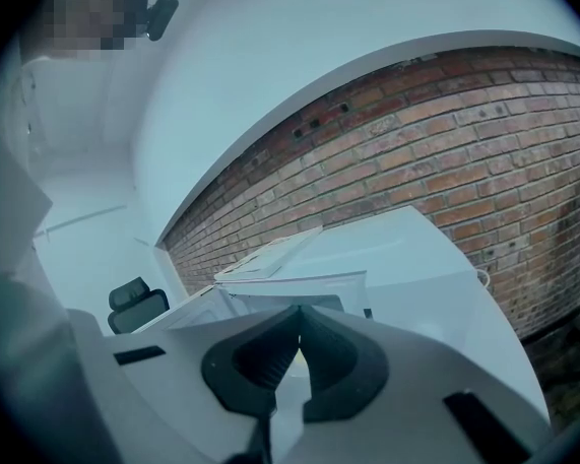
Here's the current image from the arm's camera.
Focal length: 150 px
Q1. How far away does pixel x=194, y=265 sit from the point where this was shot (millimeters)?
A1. 1450 millimeters.

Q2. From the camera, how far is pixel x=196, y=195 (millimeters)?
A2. 917 millimeters.

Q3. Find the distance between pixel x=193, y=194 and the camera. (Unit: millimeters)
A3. 877 millimeters.

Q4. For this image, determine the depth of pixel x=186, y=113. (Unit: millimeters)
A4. 656 millimeters.

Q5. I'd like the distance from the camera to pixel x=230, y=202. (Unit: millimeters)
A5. 859 millimeters.

